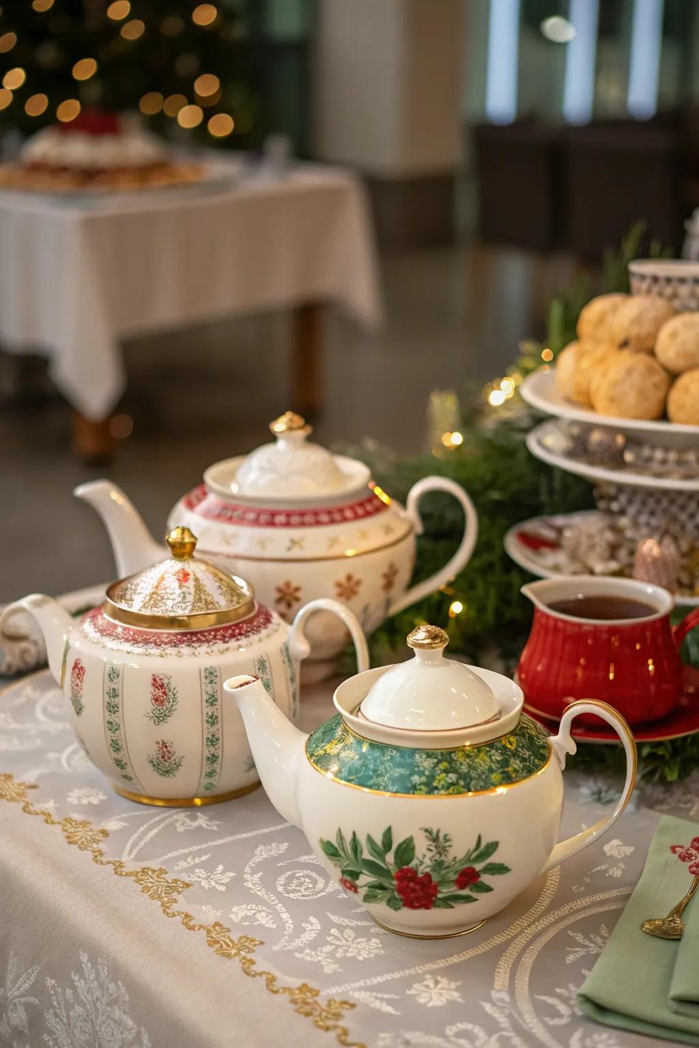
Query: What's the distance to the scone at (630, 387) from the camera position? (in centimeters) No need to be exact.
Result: 152 cm, roughly.
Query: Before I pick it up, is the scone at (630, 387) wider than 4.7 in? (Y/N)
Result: N.
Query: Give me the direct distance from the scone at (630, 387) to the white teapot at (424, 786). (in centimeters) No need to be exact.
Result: About 53 cm, straight-line.
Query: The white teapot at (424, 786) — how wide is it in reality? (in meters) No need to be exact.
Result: I'd put it at 0.21 m.
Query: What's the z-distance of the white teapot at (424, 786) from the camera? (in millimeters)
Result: Roughly 1093 mm from the viewpoint.
